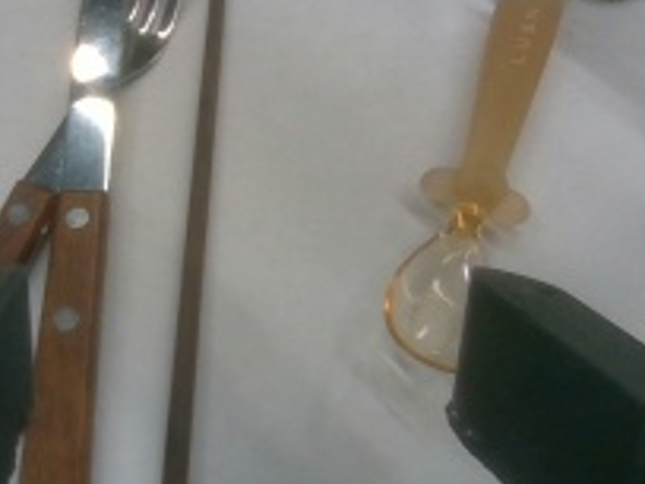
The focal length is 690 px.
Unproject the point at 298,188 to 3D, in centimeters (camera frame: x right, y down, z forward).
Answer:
(-0.7, -1.5, 19.2)

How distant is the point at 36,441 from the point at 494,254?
0.405 feet

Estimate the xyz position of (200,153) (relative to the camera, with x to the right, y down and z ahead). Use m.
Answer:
(-0.035, -0.025, 0.193)

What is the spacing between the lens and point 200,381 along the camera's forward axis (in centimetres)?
16.4

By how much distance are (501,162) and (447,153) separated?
0.017 metres

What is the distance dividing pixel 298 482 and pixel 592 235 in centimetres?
10.1

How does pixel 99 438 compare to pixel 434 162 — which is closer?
pixel 99 438

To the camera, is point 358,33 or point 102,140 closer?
point 102,140

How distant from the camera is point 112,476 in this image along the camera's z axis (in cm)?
15.1

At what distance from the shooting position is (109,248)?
0.580 feet

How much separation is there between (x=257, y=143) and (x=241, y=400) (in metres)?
0.074

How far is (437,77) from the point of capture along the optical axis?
0.707ft

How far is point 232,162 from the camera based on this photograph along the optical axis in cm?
19.4

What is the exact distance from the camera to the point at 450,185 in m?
0.194

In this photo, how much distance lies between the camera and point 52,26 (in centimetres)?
21.0

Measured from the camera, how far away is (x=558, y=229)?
19.6cm

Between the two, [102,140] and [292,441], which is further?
[102,140]
